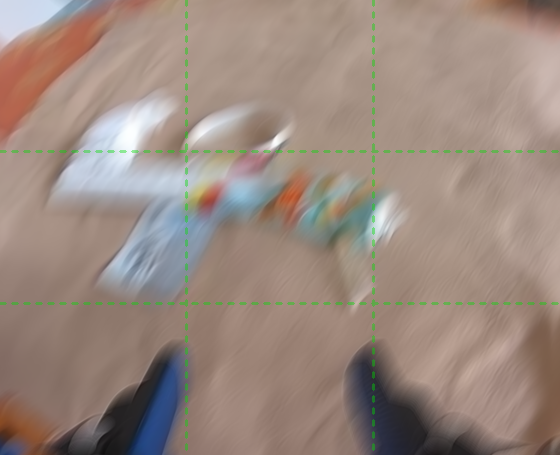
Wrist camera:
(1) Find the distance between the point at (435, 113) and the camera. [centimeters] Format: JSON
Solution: {"result_cm": 28.0}
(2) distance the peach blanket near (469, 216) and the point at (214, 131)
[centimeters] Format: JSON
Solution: {"result_cm": 19.9}
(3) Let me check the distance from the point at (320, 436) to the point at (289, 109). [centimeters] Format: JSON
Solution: {"result_cm": 23.5}
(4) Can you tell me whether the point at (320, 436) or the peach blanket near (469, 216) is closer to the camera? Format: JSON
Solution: {"result": "point at (320, 436)"}
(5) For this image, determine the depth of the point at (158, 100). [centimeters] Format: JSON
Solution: {"result_cm": 34.7}
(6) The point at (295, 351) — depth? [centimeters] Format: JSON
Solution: {"result_cm": 19.6}
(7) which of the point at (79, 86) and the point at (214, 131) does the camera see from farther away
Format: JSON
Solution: {"result": "point at (79, 86)"}
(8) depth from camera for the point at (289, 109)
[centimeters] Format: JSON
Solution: {"result_cm": 30.4}
